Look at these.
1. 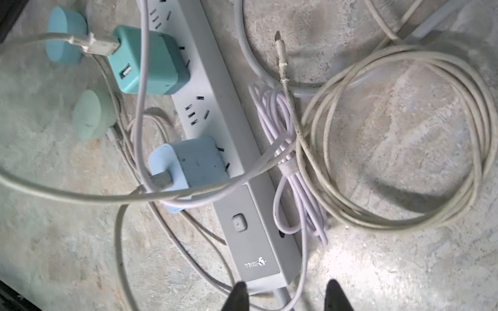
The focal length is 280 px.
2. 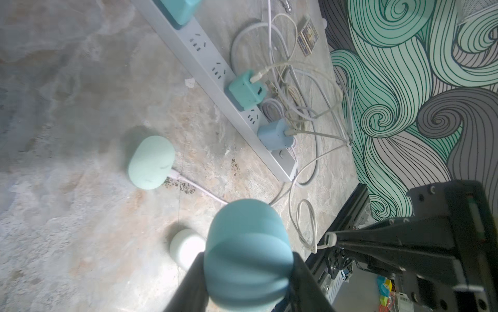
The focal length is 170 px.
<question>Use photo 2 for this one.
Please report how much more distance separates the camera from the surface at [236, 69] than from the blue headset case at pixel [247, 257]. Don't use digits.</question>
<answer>Twenty-four centimetres.</answer>
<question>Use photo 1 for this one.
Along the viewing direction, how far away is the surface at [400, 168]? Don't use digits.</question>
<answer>Eighteen centimetres.</answer>
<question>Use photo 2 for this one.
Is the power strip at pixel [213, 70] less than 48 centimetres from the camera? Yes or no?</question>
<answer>Yes.</answer>
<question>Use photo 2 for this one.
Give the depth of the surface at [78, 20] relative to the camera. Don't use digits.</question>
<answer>Nineteen centimetres.</answer>
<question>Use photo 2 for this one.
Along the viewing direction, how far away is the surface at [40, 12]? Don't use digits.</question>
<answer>Seventeen centimetres.</answer>
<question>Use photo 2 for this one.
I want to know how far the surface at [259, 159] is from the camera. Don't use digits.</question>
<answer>Thirty-four centimetres.</answer>
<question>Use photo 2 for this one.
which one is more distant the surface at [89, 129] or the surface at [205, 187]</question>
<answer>The surface at [205, 187].</answer>
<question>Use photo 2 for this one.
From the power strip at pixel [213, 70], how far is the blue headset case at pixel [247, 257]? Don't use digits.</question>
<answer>Twenty-four centimetres.</answer>
